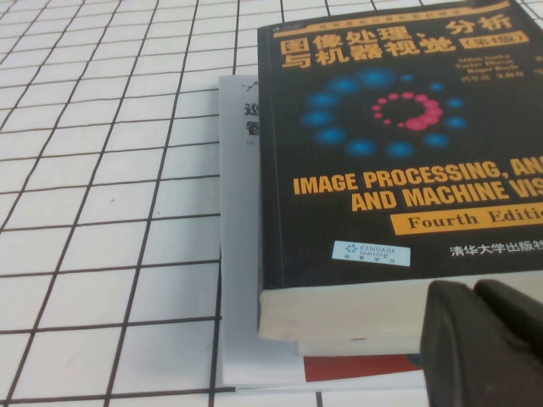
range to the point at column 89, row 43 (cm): 58.0
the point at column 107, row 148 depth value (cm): 42.4
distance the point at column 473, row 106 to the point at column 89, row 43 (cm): 44.7
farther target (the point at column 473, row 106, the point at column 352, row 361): point at column 473, row 106
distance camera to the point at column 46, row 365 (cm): 27.7
